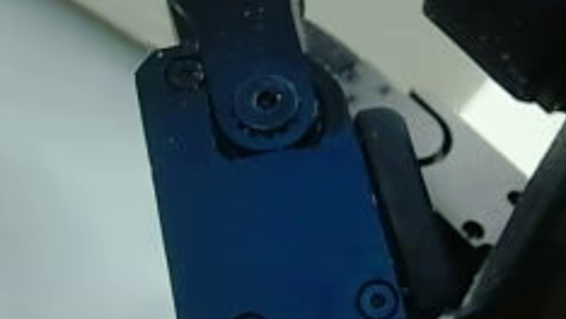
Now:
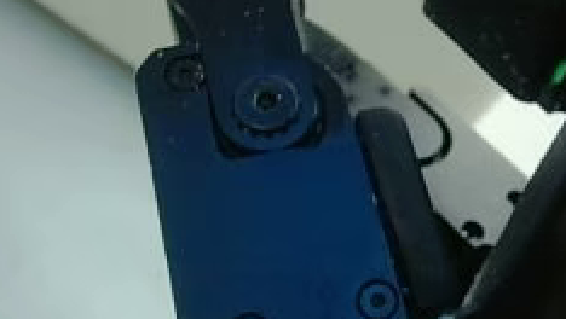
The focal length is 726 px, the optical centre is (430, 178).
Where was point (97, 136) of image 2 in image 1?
[101, 110]
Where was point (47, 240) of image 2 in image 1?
[53, 217]
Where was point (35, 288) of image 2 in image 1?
[43, 267]
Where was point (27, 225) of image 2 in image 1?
[32, 203]
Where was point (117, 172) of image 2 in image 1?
[123, 146]
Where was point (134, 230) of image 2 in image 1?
[143, 205]
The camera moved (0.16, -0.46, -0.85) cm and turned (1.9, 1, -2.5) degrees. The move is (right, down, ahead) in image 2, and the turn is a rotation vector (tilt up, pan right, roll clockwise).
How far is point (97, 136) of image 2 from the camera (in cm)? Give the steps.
Same point in image 1: (101, 110)
Lens distortion: small
With the camera's turn undone = (101, 110) rotated by (-1.9, -1, 2.5) degrees = (89, 119)
Disparity in y = 119 − 136 = -17 px
Pixels from centre = 119 − 178 = -59 px
Depth = (focal length × move down − pixels from centre × move ahead) / disparity = (726 × (-0.46) − (-59) × (-0.85)) / (-17) = (-333.96 − 50.15) / (-17) = -384.11 / (-17) = 22.6 cm
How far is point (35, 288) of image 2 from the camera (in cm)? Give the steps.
Same point in image 1: (43, 267)
Lens distortion: small
With the camera's turn undone = (43, 267) rotated by (-1.9, -1, 2.5) degrees = (21, 275)
Disparity in x = 21 − 35 = -14 px
Pixels from centre = 21 − 430 = -409 px
Depth = (focal length × move right − pixels from centre × move ahead) / disparity = (726 × 0.16 − (-409) × (-0.85)) / (-14) = (116.16 − 347.65) / (-14) = -231.49 / (-14) = 16.5 cm
